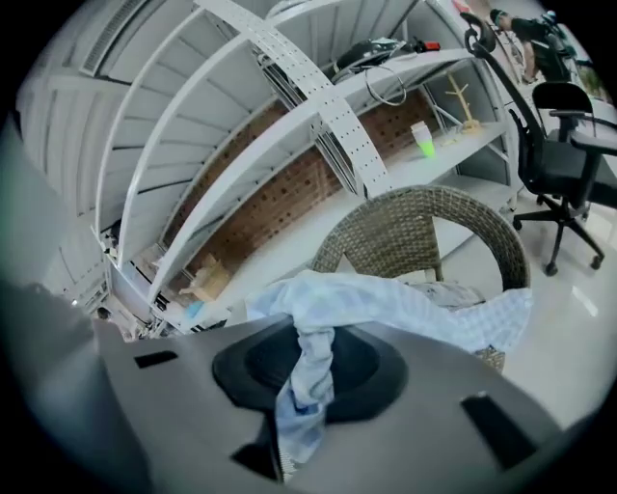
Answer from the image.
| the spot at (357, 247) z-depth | 43.9 cm |
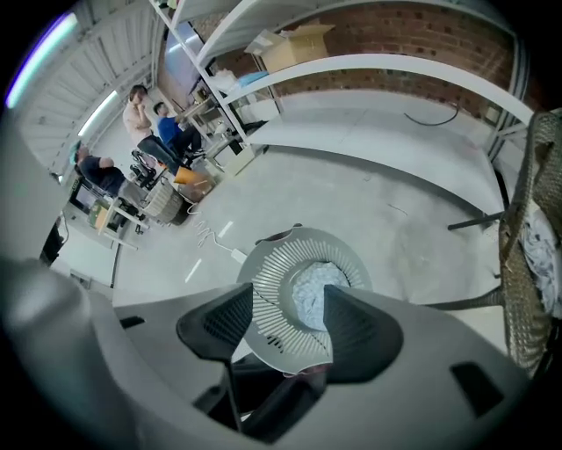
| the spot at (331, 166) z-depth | 83.2 cm |
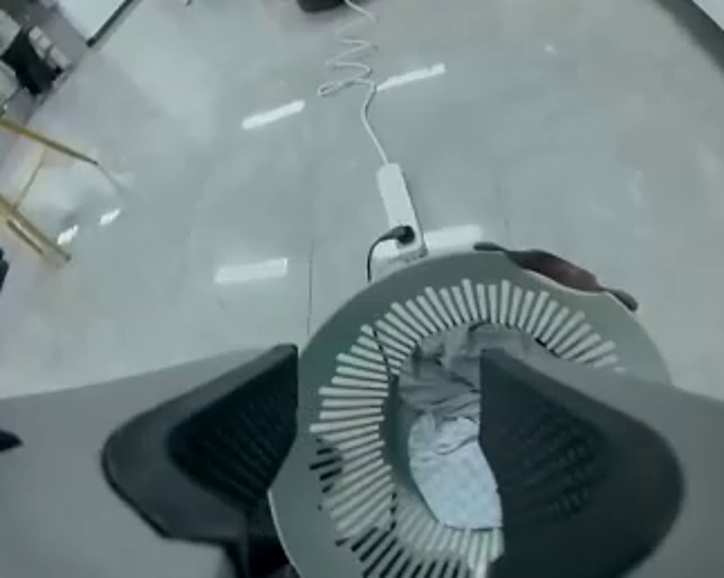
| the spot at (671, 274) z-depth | 45.0 cm |
